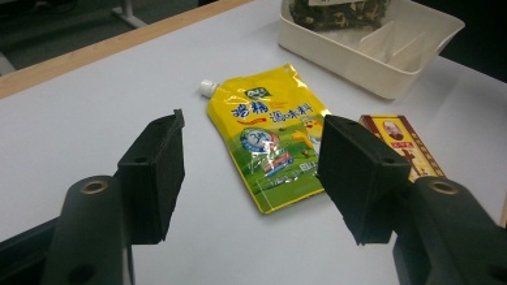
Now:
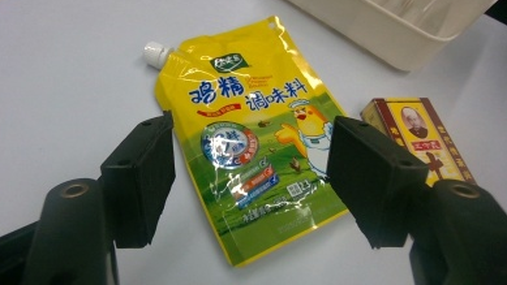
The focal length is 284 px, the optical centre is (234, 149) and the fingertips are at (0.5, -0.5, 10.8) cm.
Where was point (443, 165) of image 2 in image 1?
[415, 157]
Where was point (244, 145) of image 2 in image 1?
[269, 140]
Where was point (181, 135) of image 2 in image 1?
[226, 135]
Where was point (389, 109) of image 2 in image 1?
[373, 122]
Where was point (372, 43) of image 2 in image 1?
[361, 80]
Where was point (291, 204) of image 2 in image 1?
[303, 175]
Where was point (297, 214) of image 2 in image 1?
[308, 181]
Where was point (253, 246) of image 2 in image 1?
[278, 200]
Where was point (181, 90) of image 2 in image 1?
[225, 109]
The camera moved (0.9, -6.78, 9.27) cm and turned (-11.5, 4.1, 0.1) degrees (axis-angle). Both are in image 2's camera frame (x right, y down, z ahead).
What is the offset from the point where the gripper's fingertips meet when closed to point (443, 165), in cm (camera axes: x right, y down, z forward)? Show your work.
Same point in image 1: (415, 157)
Lens distortion: small
Without the rotation = (415, 157) rotated by (11.5, -4.1, -0.1) degrees = (390, 100)
Disparity in y = 100 - 165 = -65 px
Pixels from centre = 100 - 149 = -49 px
Depth = (focal length × move down - pixels from centre × move ahead) / disparity = (284 × (-6.78) - (-49) × 9.27) / (-65) = (-1925.52 - (-454.23)) / (-65) = -1471.29 / (-65) = 22.6 cm
Right of the camera ≈ 16.9 cm
Down from the camera ≈ 1.3 cm
From the fingertips = (right, down, depth) - fingertips = (16.9, 1.3, 22.6) - (0.5, -0.5, 10.8) = (16.4, 1.8, 11.8) cm
Between the fingers? no
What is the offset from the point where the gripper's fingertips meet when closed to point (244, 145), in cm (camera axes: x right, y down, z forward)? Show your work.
Same point in image 1: (269, 140)
Lens distortion: small
Without the rotation = (269, 140) rotated by (11.5, -4.1, -0.1) degrees = (249, 82)
Disparity in y = 82 - 145 = -63 px
Pixels from centre = 82 - 149 = -67 px
Depth = (focal length × move down - pixels from centre × move ahead) / disparity = (284 × (-6.78) - (-67) × 9.27) / (-63) = (-1925.52 - (-621.09)) / (-63) = -1304.43 / (-63) = 20.7 cm
Right of the camera = (x - centre x) × depth / focal length = (244 - 234) × 20.7 / 284 = 0.7 cm
Down from the camera = (y - centre y) × depth / focal length = (145 - 149) × 20.7 / 284 = -0.3 cm
From the fingertips = (right, down, depth) - fingertips = (0.7, -0.3, 20.7) - (0.5, -0.5, 10.8) = (0.2, 0.2, 9.9) cm
Between the fingers? no
